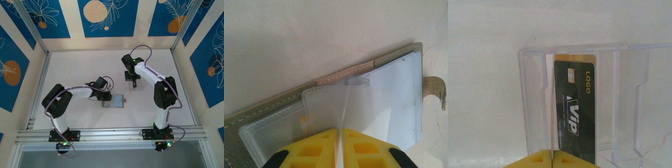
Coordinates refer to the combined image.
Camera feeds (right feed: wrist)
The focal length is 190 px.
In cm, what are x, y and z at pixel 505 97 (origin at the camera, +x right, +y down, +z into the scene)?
(-5.0, 1.2, 17.0)

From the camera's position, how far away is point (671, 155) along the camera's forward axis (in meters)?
0.211

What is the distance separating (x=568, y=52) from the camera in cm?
17.2

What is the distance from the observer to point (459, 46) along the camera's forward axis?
156 mm

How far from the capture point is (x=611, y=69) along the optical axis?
182 millimetres

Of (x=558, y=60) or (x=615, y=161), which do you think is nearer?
(x=558, y=60)

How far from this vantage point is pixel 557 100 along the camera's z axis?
0.161 metres

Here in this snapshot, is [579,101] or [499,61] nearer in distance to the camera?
[579,101]

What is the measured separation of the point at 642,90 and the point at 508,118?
0.440 feet

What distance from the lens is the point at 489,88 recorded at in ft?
0.544

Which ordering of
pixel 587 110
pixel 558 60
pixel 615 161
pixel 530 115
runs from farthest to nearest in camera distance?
pixel 615 161 → pixel 530 115 → pixel 558 60 → pixel 587 110

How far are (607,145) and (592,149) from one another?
0.070 meters

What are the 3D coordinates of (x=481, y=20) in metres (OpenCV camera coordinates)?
(-0.066, -0.053, 0.155)

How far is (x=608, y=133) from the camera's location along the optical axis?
0.193 meters

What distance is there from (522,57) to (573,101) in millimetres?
61

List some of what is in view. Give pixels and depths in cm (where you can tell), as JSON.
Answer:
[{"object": "clear plastic box", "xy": [656, 112]}, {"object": "black credit card", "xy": [577, 107], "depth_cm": 14.0}, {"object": "thin pale credit card", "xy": [552, 112], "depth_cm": 17.2}]

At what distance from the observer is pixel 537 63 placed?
169mm

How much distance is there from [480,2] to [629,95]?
16.1 cm
